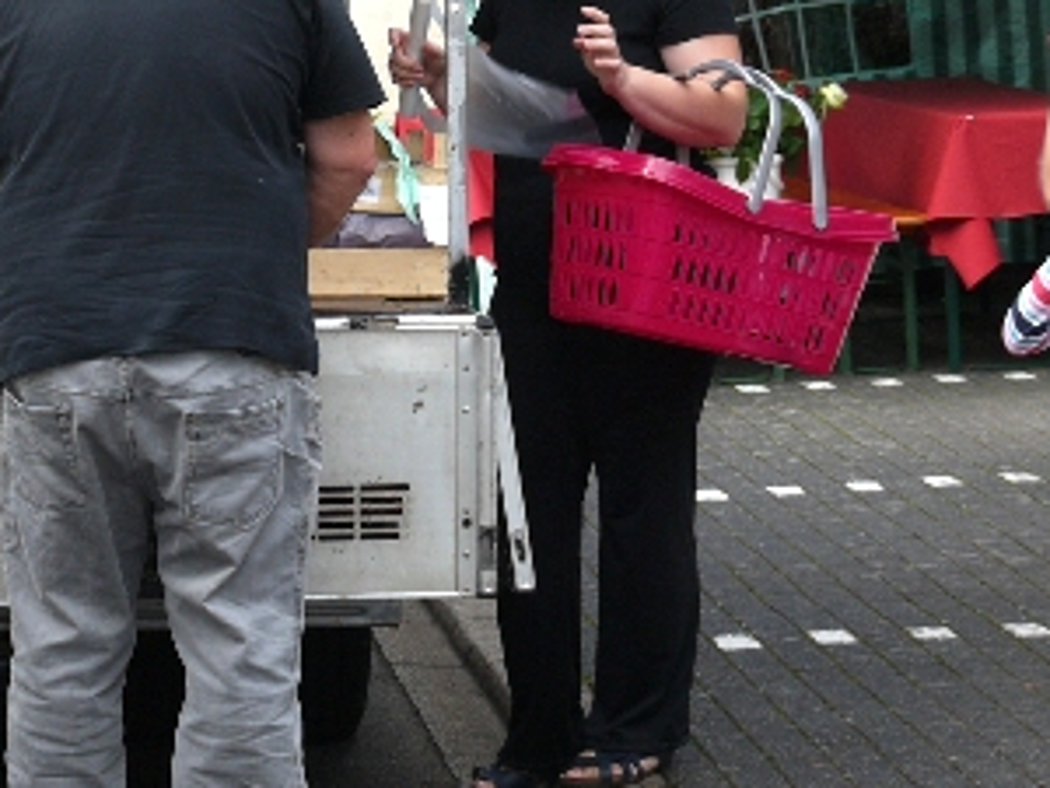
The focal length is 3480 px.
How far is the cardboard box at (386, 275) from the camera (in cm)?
619.5
